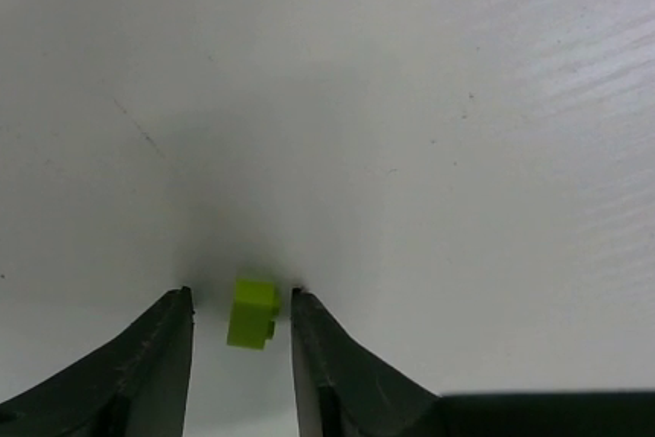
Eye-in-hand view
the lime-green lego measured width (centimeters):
1.0
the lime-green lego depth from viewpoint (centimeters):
14.4
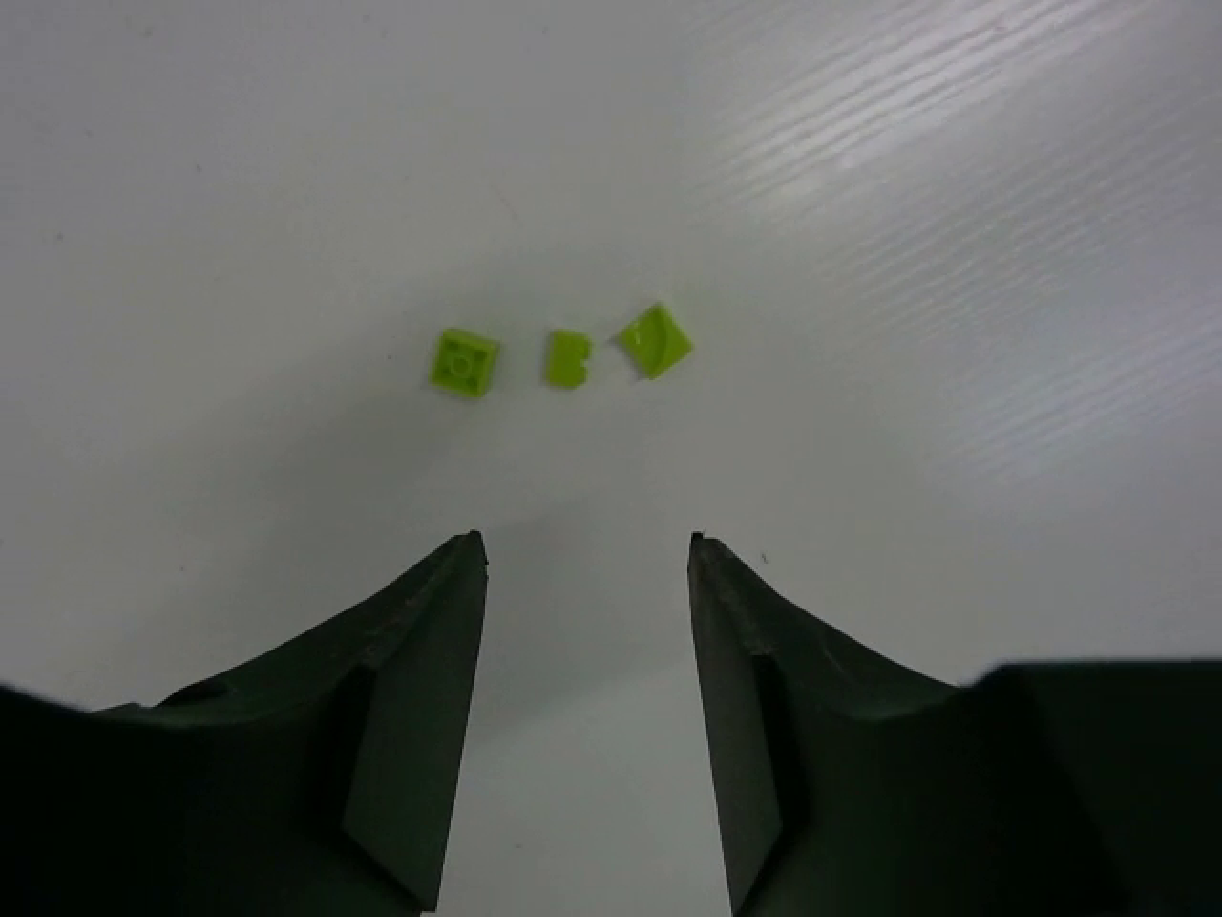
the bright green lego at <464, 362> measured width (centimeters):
1.7
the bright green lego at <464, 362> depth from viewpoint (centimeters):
21.9
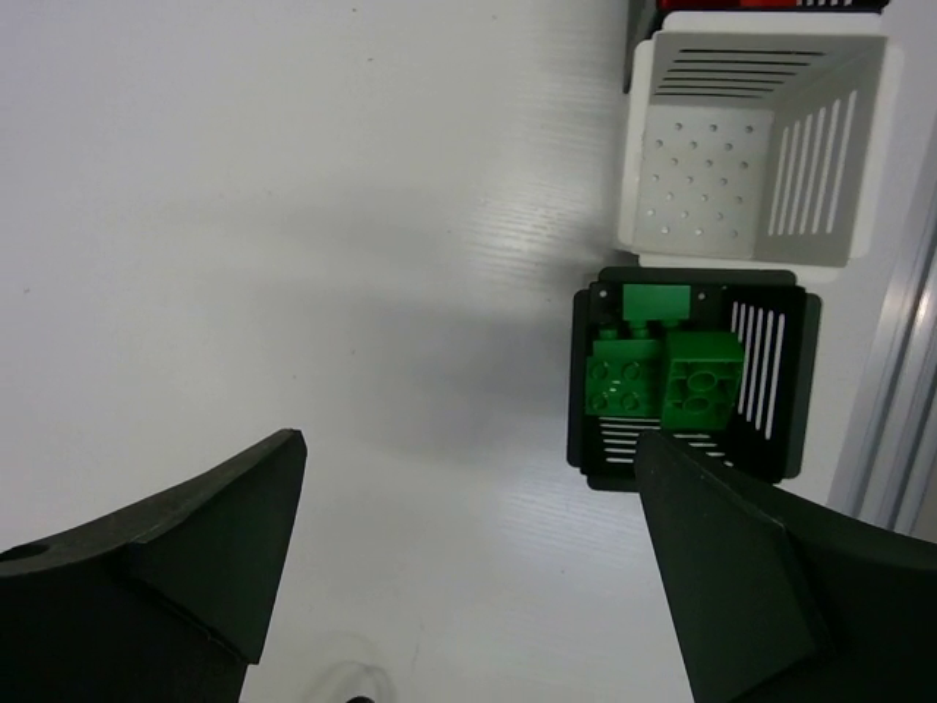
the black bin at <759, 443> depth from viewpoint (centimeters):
23.6
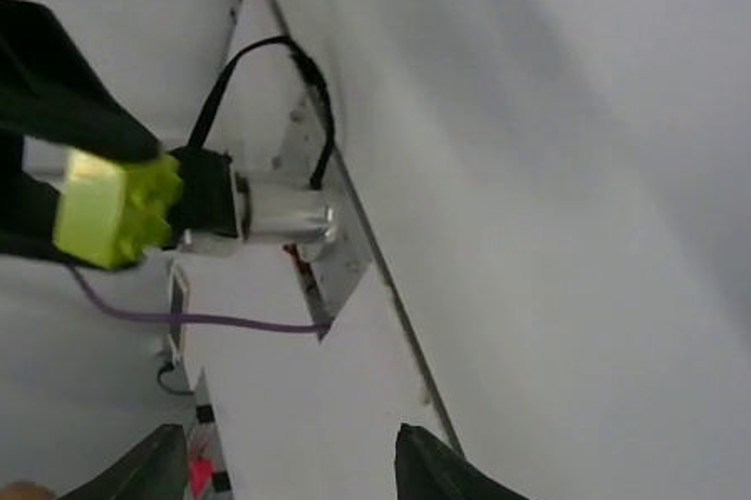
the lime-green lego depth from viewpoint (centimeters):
19.3
